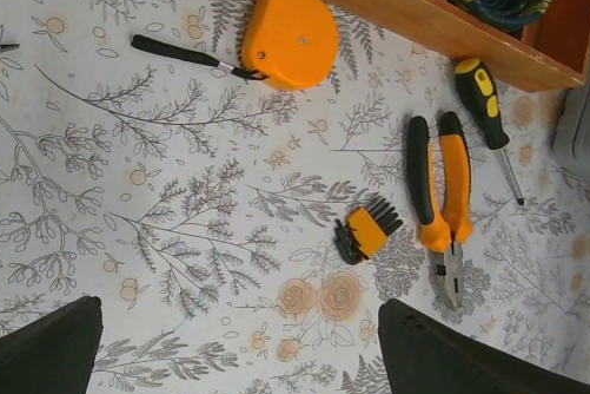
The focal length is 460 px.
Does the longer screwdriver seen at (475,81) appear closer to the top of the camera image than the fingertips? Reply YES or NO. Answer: YES.
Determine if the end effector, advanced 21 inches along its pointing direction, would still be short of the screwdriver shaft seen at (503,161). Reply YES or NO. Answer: NO.
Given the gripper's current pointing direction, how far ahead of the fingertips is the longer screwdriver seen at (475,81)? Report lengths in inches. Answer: 9.5 inches.
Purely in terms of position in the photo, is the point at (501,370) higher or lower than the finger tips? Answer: Lower.
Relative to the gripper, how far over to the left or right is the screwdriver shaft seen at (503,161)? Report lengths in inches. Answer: Right by 9.3 inches.
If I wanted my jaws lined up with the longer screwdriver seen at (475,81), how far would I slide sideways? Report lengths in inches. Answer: Right by 7.1 inches.
